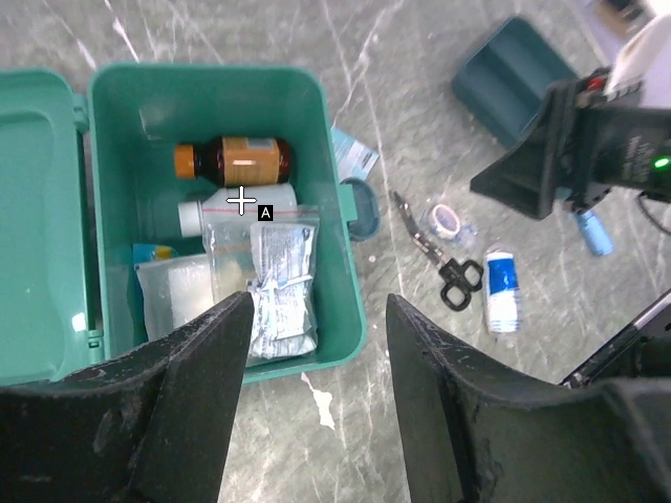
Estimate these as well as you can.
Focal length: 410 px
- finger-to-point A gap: 22.4 cm
